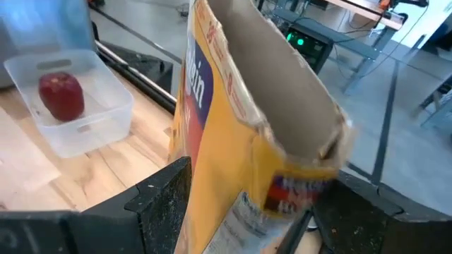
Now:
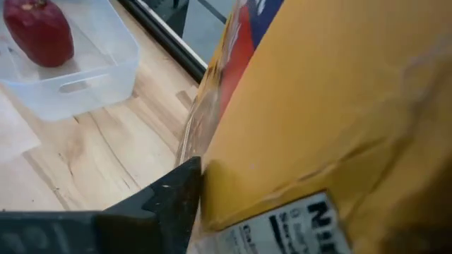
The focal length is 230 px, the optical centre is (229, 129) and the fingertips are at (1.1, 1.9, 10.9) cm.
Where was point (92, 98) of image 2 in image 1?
[99, 137]
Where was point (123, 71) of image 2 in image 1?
[121, 114]
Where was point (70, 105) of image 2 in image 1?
[82, 144]
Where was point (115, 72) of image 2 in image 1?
[115, 115]
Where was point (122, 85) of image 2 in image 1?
[121, 126]
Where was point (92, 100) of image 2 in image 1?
[99, 139]
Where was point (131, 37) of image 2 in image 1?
[126, 90]
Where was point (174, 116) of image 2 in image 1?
[163, 146]
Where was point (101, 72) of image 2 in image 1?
[106, 115]
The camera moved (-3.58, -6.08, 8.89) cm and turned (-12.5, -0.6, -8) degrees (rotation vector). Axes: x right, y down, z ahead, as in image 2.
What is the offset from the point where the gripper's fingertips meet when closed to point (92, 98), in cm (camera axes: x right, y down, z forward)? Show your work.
In image 1: (99, 137)
Lens distortion: small
Corrected for the turn = (99, 137) rotated by (12.5, 0.6, 8) degrees = (103, 68)
Parallax in y = 68 − 98 = -30 px
Pixels from centre = 68 − 129 = -61 px
Depth = (focal length × move down − pixels from centre × move ahead) ÷ parallax = (230 × (-6.08) − (-61) × 8.89) ÷ (-30) = (-1398.4 − (-542.29)) ÷ (-30) = -856.11 ÷ (-30) = 28.5 cm
Right of the camera ≈ -17.1 cm
Down from the camera ≈ -3.9 cm
Offset = (right, down, depth) − fingertips = (-17.1, -3.9, 28.5) − (1.1, 1.9, 10.9) = (-18.2, -5.8, 17.6) cm
Between the fingers? no
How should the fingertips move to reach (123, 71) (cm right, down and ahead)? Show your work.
In image 1: (121, 114)
Lens distortion: small
Corrected for the turn = (121, 114) rotated by (12.5, 0.6, 8) degrees = (126, 47)
Parallax in y = 47 − 71 = -24 px
Pixels from centre = 47 − 129 = -82 px
Depth = (focal length × move down − pixels from centre × move ahead) ÷ parallax = (230 × (-6.08) − (-82) × 8.89) ÷ (-24) = (-1398.4 − (-728.98)) ÷ (-24) = -669.42 ÷ (-24) = 27.9 cm
Right of the camera = (x − centre x) × depth ÷ focal length = (123 − 229) × 27.9 ÷ 230 = -12.9 cm
Down from the camera = (y − centre y) × depth ÷ focal length = (71 − 129) × 27.9 ÷ 230 = -7.0 cm
Offset = (right, down, depth) − fingertips = (-12.9, -7.0, 27.9) − (1.1, 1.9, 10.9) = (-14.0, -8.9, 17.0) cm
Between the fingers? no
